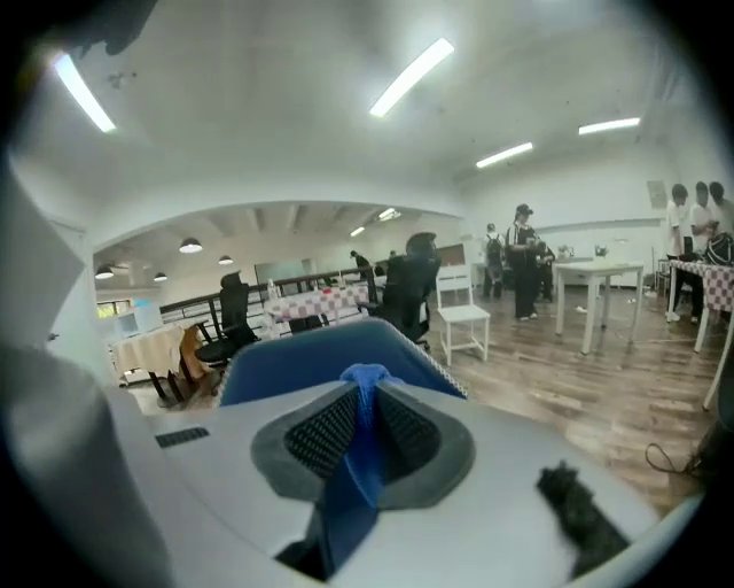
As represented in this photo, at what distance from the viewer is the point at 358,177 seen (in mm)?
2806

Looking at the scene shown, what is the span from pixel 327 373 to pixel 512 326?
2.535m

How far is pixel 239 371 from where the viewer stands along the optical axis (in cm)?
21.4

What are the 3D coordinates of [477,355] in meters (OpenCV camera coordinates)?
(1.047, 0.575, 1.453)

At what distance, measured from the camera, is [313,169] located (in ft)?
7.832

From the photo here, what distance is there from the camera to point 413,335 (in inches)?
54.22

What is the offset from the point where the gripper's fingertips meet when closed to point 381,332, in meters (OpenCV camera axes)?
(0.029, 0.012, 0.194)

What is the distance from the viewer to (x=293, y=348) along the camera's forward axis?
9.84 inches

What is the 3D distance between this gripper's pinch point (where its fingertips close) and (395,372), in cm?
18.9

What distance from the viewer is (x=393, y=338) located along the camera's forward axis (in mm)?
301

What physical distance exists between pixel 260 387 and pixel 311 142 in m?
3.552

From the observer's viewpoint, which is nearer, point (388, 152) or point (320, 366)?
point (320, 366)

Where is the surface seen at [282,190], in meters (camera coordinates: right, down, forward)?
(-1.295, -1.586, 2.191)

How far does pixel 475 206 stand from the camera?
4107mm

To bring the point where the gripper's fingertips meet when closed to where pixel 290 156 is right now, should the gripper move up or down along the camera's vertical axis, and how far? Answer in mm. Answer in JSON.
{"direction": "up", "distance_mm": 2268}

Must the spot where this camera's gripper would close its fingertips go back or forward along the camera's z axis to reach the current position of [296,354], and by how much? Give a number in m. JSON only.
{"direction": "forward", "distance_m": 0.142}

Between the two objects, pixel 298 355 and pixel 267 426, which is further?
pixel 298 355

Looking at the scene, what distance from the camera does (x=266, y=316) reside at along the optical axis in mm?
1304

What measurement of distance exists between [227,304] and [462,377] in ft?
7.996

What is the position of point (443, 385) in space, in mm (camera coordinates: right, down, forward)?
(125, 151, 259)

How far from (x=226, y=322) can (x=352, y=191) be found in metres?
2.777

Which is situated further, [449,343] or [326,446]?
[449,343]

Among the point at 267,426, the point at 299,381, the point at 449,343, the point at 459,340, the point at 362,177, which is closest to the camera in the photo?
the point at 267,426

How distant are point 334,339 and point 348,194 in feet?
10.106

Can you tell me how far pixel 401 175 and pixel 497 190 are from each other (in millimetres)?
2594

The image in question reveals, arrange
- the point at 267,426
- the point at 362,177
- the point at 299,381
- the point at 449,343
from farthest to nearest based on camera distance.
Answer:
the point at 362,177 → the point at 449,343 → the point at 299,381 → the point at 267,426

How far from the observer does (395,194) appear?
127.68 inches
